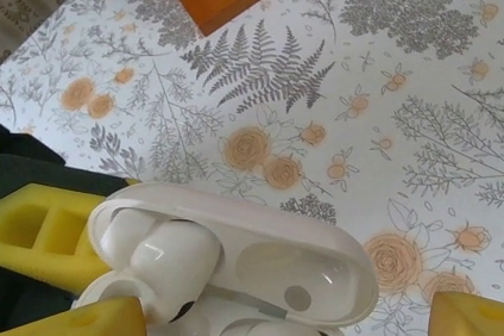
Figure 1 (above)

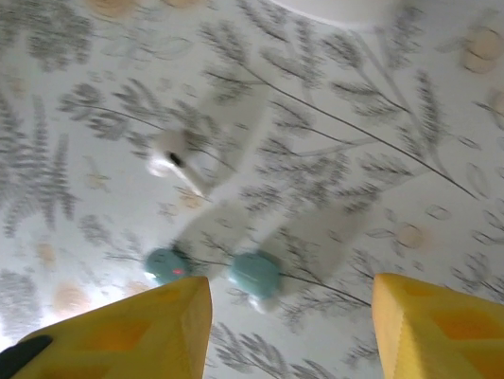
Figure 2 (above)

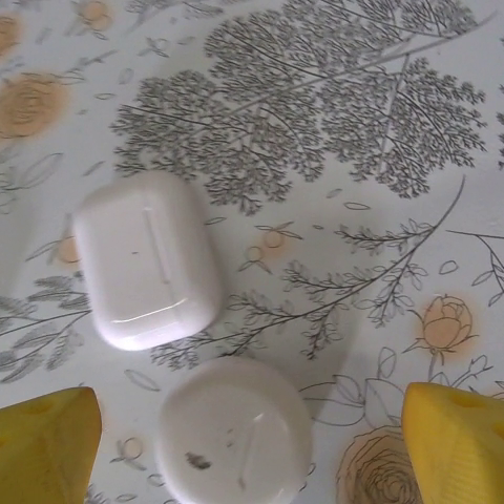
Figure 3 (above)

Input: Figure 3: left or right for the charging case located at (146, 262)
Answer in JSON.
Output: {"estimate": "left"}
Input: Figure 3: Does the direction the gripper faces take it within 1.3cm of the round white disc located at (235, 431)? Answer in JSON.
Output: {"estimate": false}
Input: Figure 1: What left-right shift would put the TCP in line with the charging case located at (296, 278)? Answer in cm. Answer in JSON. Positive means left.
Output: {"left_cm": -0.2}
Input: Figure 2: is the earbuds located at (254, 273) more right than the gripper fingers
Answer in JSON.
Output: {"estimate": false}
